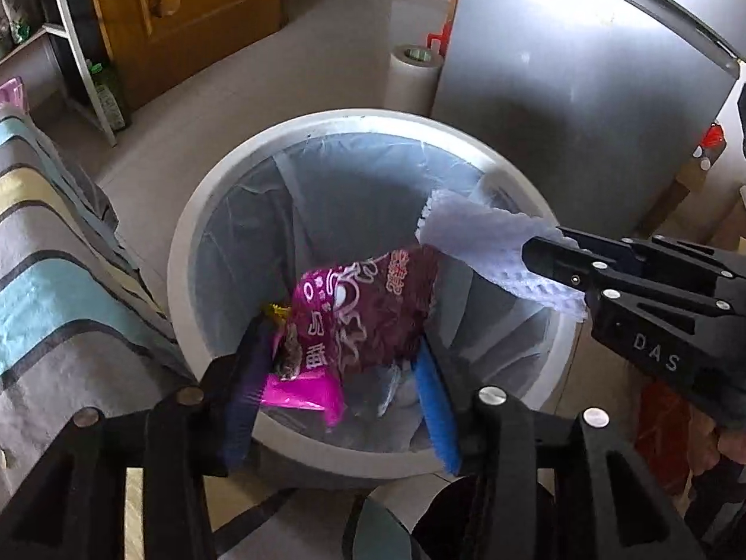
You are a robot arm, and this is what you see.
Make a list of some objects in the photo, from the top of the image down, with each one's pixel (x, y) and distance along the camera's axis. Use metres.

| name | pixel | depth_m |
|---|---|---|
| white tape roll | [414, 72] | 0.768 |
| green bottle | [108, 86] | 0.850 |
| white trash can | [301, 194] | 0.284 |
| red plastic wrapper | [381, 309] | 0.094 |

